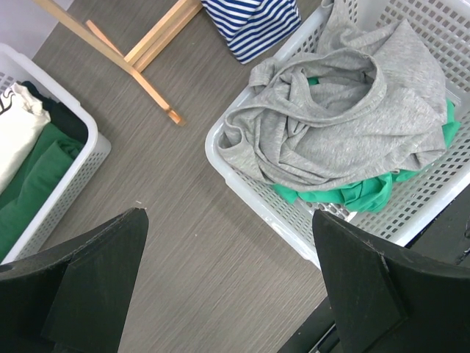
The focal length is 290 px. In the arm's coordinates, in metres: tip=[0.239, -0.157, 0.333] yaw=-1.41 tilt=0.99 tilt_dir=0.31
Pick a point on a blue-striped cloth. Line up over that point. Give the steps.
Blue-striped cloth: pixel (252, 26)
Where the gripper would land: (267, 209)
Gap right in the picture ~ -0.025 m
Gap up in the picture ~ 0.278 m
Picture right, in the arm's axes = (cos(yaw), sin(yaw)) = (cos(-1.41), sin(-1.41)) = (0.160, -0.987)
Picture up, in the arm's axes = (-sin(yaw), cos(yaw)) = (0.987, 0.160)
Move = gap right * picture right + gap up * picture up = -0.025 * (0.160, -0.987) + 0.278 * (0.987, 0.160) = (0.270, 0.069) m
Target = tip + move = (0.239, -0.157) + (0.270, 0.069) = (0.509, -0.088) m
Length of the move = sqrt(0.270**2 + 0.069**2) = 0.279 m
Lined up already (within 0.02 m)? 0.279 >= 0.02, so no
